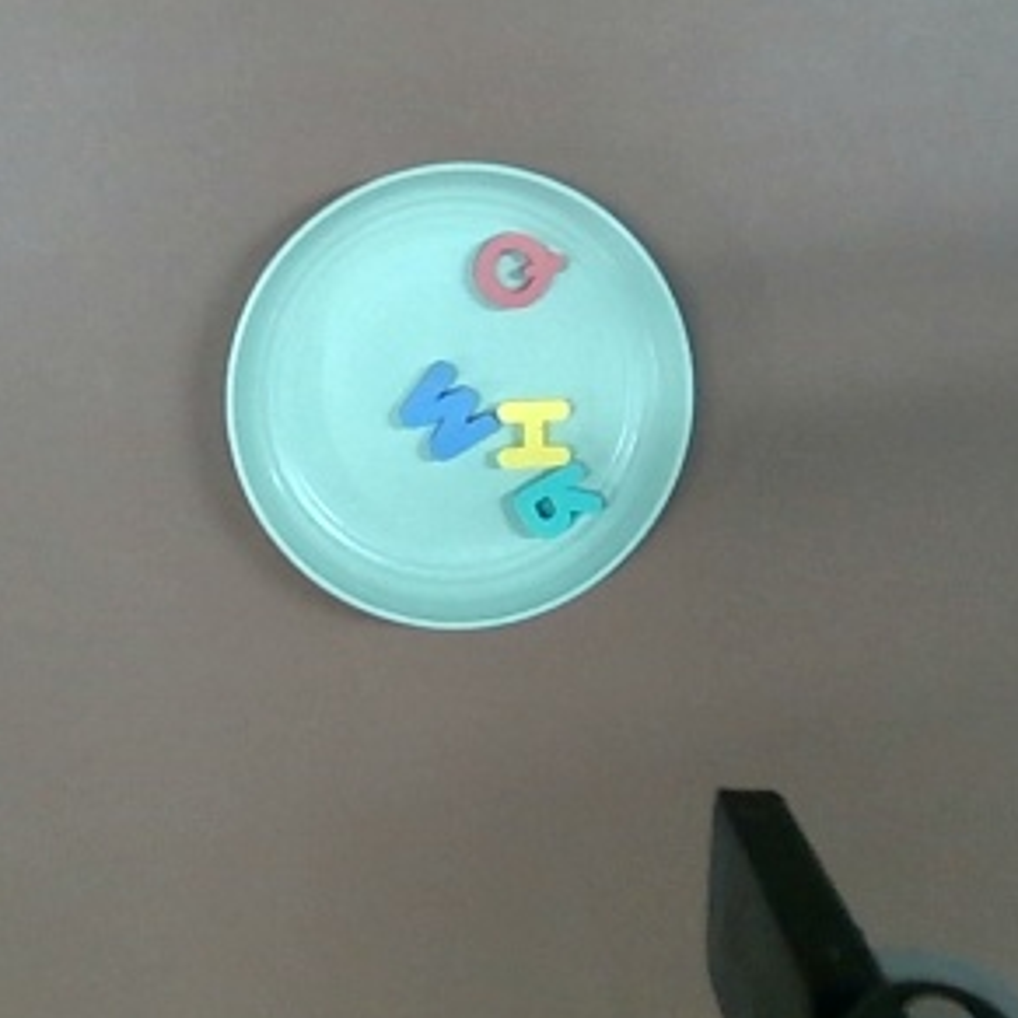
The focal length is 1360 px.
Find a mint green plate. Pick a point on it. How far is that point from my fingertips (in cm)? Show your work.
Where the fingertips would meet: pixel (314, 856), depth ~ 16.4 cm
Mint green plate: pixel (369, 295), depth ~ 58.7 cm
Ahead = object depth - fingertip depth = 58.7 - 16.4 = 42.3 cm
Right of the fingertips ~ -0.3 cm
Down from the fingertips ~ -8.3 cm
Distance = sqrt(ahead**2 + right**2 + down**2) = sqrt(42.3**2 + (-0.3)**2 + (-8.3)**2) = 43.1 cm
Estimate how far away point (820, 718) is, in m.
0.63
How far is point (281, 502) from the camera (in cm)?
58.2
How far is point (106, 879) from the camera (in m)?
0.61
